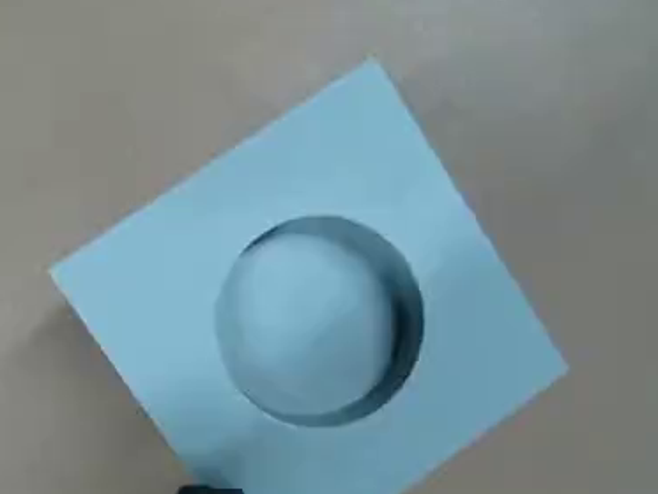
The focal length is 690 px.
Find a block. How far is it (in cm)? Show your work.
Pixel: (312, 319)
Edge pixels: (210, 161), (419, 479)
Apparent size = √((419 - 210)² + (479 - 161)²) = 381 px
Real size ≈ 9.0 cm
Depth = focal length × real size / apparent size = 690 × 9.0 / 381 = 16.3 cm
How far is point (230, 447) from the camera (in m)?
0.159
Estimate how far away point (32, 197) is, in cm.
23.2
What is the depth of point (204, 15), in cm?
23.5
